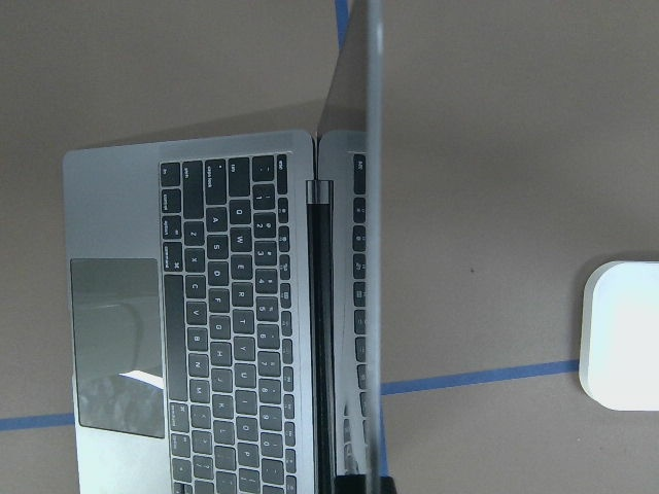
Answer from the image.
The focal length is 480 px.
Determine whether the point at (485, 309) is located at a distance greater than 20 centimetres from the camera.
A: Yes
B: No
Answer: A
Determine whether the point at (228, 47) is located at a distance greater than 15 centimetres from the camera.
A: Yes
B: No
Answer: A
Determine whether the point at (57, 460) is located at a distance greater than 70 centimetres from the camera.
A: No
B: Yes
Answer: A
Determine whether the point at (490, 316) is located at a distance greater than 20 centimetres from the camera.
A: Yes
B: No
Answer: A
